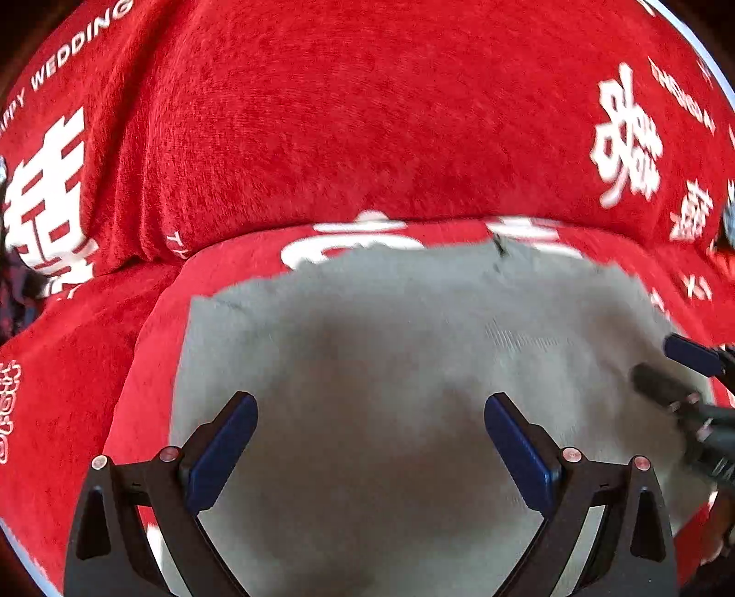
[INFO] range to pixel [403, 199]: 27.1 centimetres.
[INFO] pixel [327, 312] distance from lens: 18.5 centimetres.
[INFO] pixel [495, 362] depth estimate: 14.9 centimetres.
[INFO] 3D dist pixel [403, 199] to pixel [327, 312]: 15.1 centimetres.
